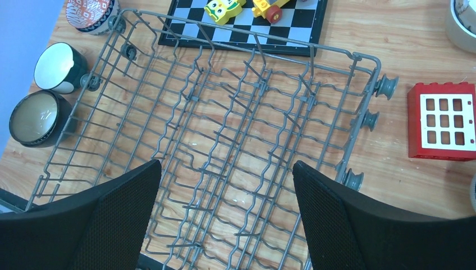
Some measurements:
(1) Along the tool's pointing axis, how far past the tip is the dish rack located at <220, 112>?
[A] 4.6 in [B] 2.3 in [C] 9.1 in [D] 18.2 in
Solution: [C]
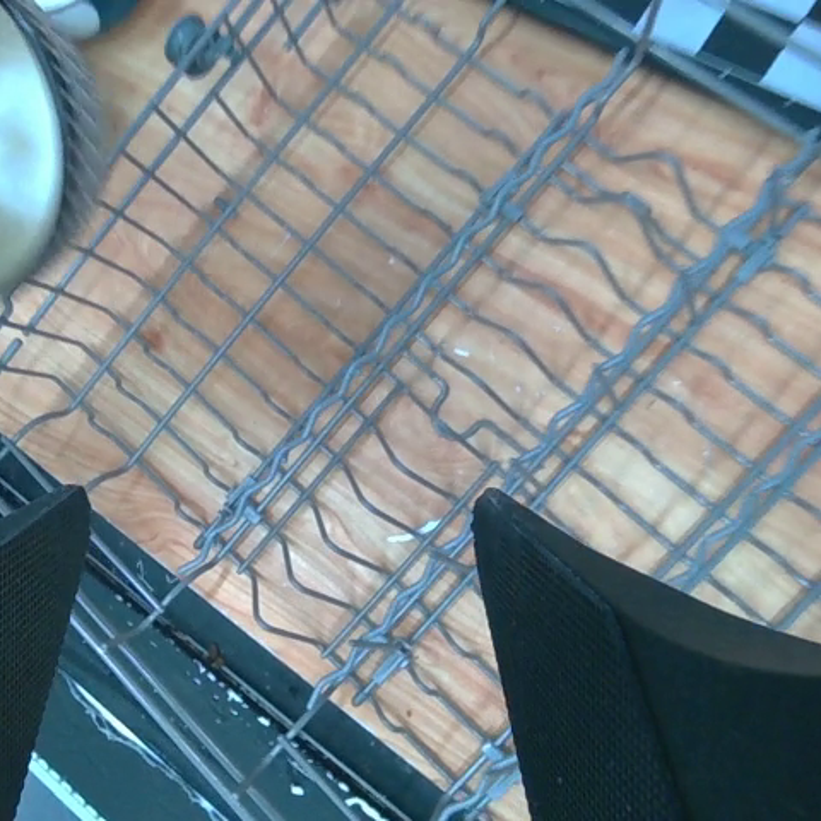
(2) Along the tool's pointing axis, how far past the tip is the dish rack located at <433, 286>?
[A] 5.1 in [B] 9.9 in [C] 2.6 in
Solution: [B]
